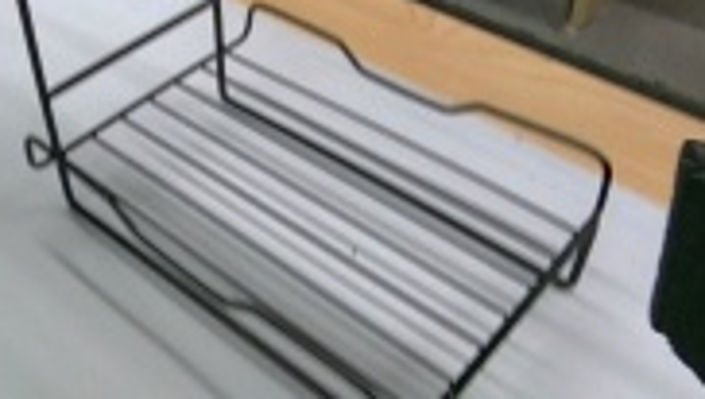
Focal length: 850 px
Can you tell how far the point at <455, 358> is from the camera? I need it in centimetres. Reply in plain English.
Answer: Maybe 34.1 cm.
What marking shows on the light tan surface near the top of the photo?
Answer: Faint wood grain
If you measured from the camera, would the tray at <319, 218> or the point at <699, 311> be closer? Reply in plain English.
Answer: The point at <699, 311>.
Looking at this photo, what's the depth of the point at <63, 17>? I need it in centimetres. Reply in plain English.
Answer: It's about 49.5 cm away.
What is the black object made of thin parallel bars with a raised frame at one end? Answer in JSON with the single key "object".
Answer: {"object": "wire rack"}
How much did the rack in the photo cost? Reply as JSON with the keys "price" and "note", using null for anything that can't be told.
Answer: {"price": null, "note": "The photo doesn't show what the rack cost."}
